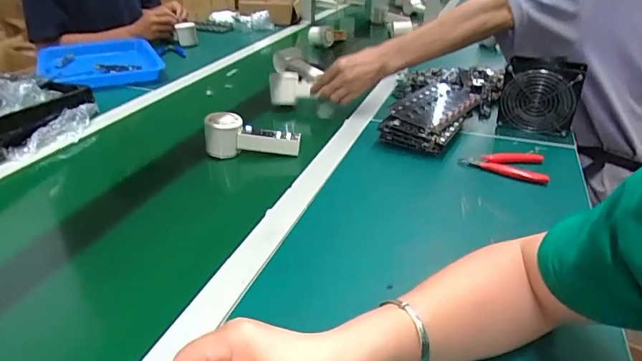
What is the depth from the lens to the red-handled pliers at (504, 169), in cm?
67.5
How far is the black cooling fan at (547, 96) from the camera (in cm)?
76.4
